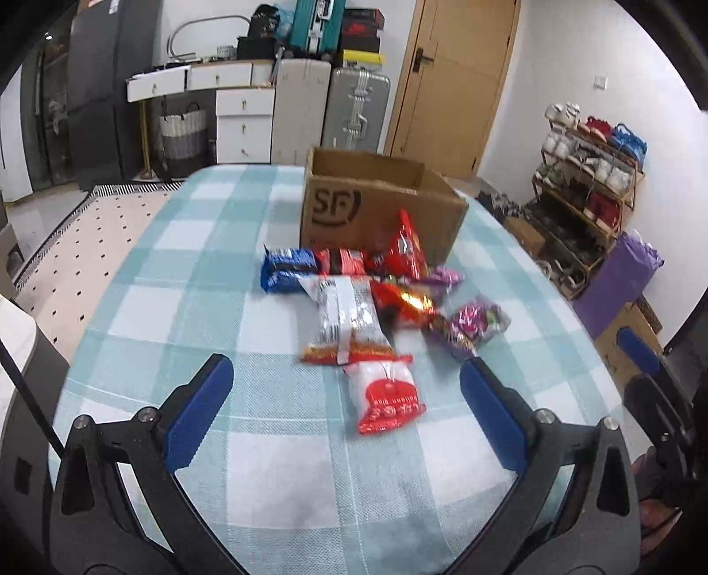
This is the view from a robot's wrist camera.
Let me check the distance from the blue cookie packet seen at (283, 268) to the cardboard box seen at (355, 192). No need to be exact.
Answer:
12cm
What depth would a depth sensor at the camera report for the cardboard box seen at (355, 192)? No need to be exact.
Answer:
30cm
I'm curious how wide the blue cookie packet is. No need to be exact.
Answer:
6cm
